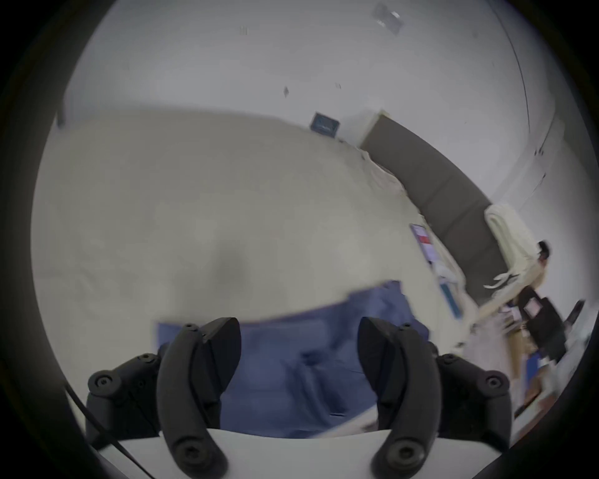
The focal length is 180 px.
[request] Along the viewing direction, how far away is the point at (333, 279), in cm? Format: JSON
[reply] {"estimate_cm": 31.8}
[request] Give me the range from the camera to the point at (370, 304). Use cm. Format: JSON
[reply] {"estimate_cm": 30.8}
[request] I'd like the distance from the camera to the point at (325, 169). Use cm. Format: JSON
[reply] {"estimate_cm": 59.1}
[request] Looking at this photo, what's the depth of the point at (291, 387), in cm? Format: JSON
[reply] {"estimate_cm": 17.5}
[request] How far from the camera would you say the point at (444, 255) is, in cm? Format: JSON
[reply] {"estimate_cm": 53.2}
[request] From where this photo was taken, how far away is the point at (176, 234), in cm? Format: JSON
[reply] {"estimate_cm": 23.9}
[request] Could you tell me how far apart the point at (370, 304) and the point at (325, 169) really are, in cm? Format: JSON
[reply] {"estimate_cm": 47.1}
